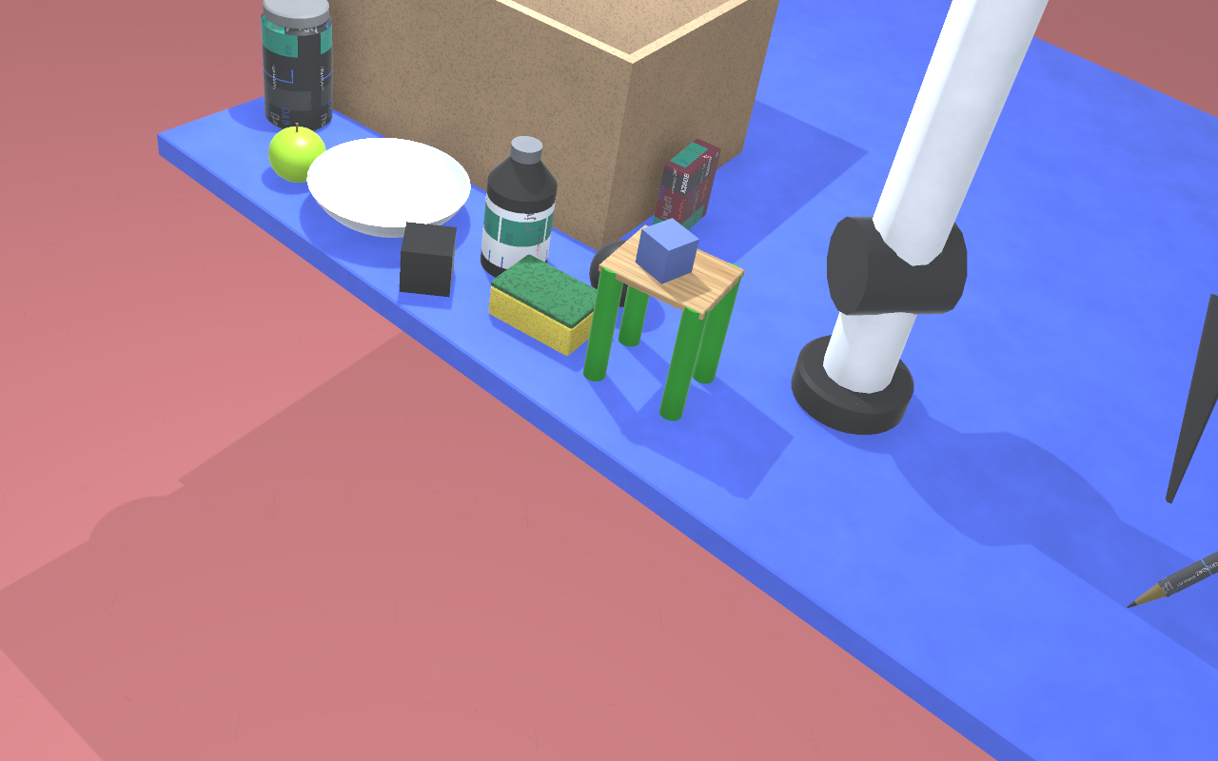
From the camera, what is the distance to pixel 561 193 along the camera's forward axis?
1.297 meters

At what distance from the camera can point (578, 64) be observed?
3.939 ft

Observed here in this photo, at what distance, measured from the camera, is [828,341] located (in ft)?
3.905

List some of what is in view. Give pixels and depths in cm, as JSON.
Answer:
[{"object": "block", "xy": [666, 250], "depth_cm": 104.4}]

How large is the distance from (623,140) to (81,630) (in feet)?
3.920

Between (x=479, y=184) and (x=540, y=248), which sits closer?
(x=540, y=248)

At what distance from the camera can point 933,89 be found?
3.113ft

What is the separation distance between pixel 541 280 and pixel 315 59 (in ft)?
1.273

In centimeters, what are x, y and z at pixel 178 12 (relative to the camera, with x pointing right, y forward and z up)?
(-115.7, 331.9, 98.8)

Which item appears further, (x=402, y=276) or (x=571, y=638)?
(x=571, y=638)

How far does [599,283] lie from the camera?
42.68 inches

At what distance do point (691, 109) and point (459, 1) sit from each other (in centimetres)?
26.8

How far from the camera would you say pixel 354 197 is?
1310 mm

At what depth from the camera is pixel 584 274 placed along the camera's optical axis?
4.180 ft

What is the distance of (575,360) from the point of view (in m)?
1.170

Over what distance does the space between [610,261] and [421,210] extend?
315mm

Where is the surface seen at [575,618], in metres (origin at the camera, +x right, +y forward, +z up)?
(-0.055, 2.004, -0.387)

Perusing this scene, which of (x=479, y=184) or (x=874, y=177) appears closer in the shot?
(x=479, y=184)
